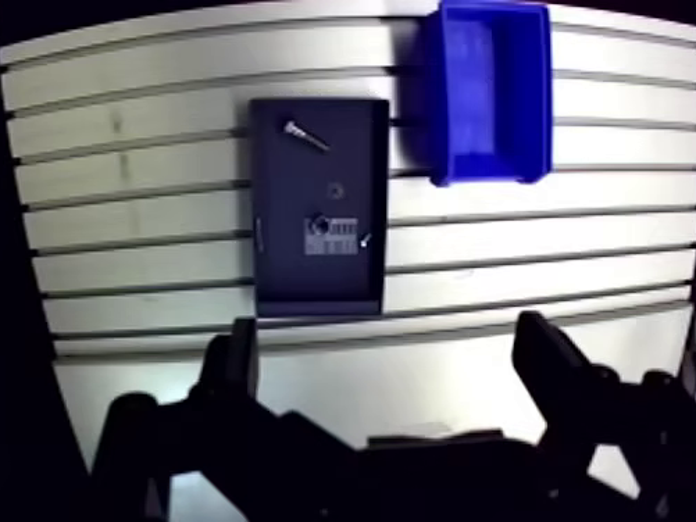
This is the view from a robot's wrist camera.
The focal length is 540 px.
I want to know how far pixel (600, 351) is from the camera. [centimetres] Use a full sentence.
Looking through the camera, pixel (600, 351) is about 60.1 centimetres away.

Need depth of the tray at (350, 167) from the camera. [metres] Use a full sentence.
The estimated depth of the tray at (350, 167) from the camera is 0.503 metres.

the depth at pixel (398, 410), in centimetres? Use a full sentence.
Measured from the camera, pixel (398, 410) is 59.2 centimetres away.

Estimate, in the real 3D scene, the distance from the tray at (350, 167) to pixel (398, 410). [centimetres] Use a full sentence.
Taking depth into account, the tray at (350, 167) and pixel (398, 410) are 27.9 centimetres apart.

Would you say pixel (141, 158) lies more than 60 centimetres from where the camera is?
No

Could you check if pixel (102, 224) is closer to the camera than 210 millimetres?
No

